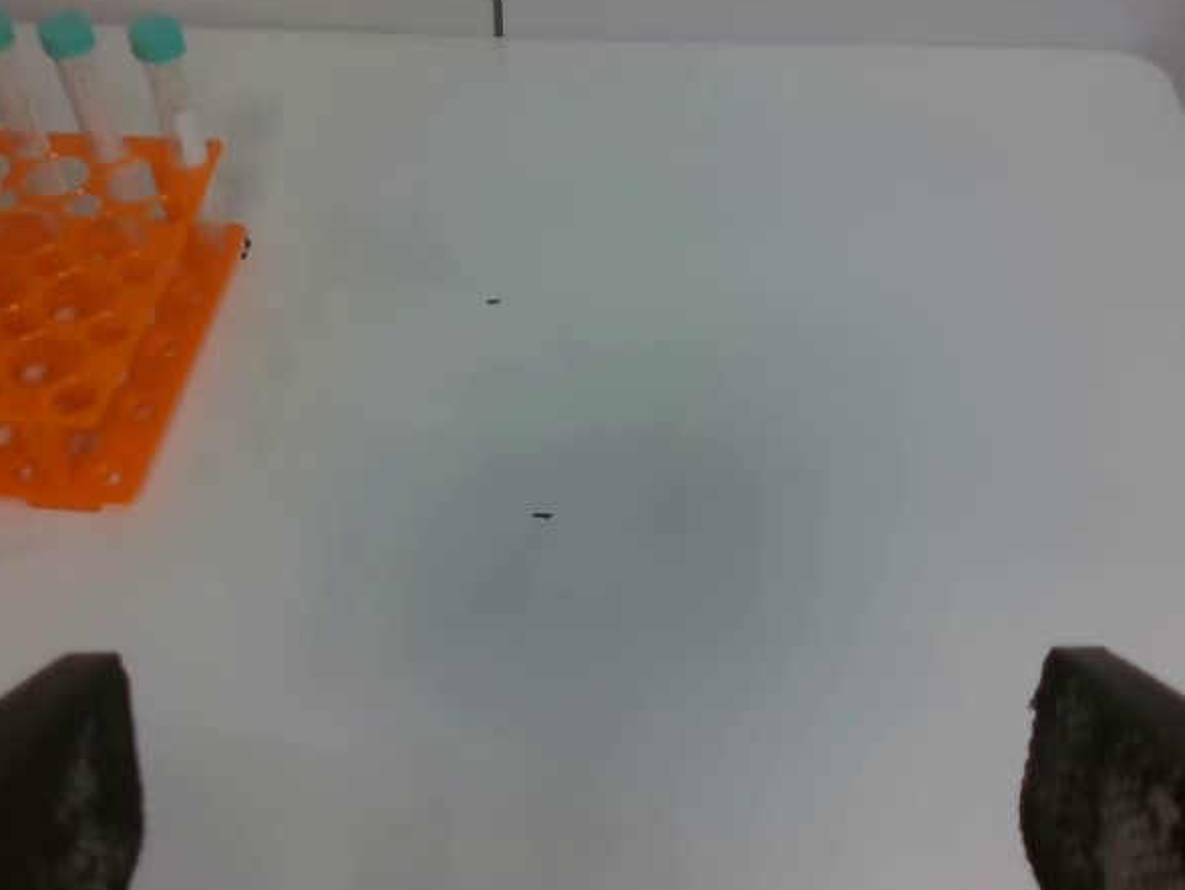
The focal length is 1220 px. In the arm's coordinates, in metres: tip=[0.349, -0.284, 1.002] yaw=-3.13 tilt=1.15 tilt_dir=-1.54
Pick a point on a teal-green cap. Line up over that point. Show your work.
Teal-green cap: pixel (153, 33)
Spot straight below the gripper: below the image
Offset right in the image: about -0.148 m
Offset up in the image: about 0.380 m
Image right, in the arm's axes = (cos(yaw), sin(yaw)) = (cos(-3.13), sin(-3.13)) = (-1.000, -0.012)
Image up, in the arm's axes = (-sin(yaw), cos(yaw)) = (0.012, -1.000)
Move = offset right * image right + offset up * image up = -0.148 * (-1.000, -0.012) + 0.380 * (0.012, -1.000) = (0.153, -0.378) m
New position = tip + move = (0.349, -0.284) + (0.153, -0.378) = (0.502, -0.662) m
Distance to move = sqrt(0.153^2 + (-0.378)^2) = 0.408 m
Already lined up (within 0.02 m)? 0.408 >= 0.02, so no
